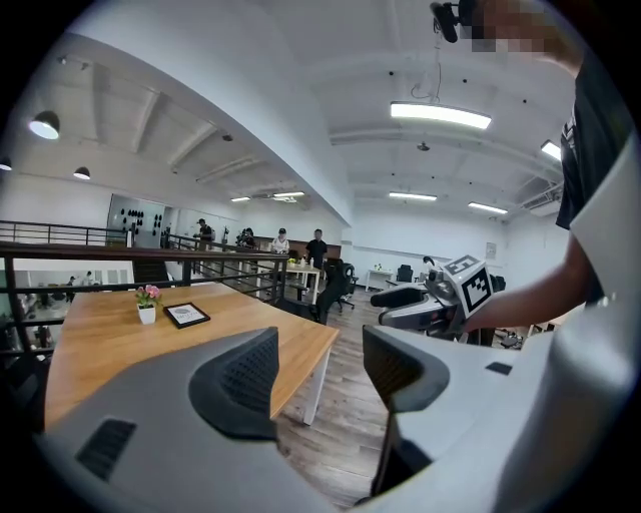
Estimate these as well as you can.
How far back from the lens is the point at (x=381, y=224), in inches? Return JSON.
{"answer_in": 185.7}
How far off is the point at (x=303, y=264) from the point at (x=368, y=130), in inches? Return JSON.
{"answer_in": 111.6}
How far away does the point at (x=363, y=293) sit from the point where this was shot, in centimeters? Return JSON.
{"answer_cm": 467.7}
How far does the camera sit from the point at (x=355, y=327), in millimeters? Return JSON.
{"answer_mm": 2291}
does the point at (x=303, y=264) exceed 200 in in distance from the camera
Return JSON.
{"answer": false}
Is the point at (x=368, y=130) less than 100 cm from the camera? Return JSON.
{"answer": false}
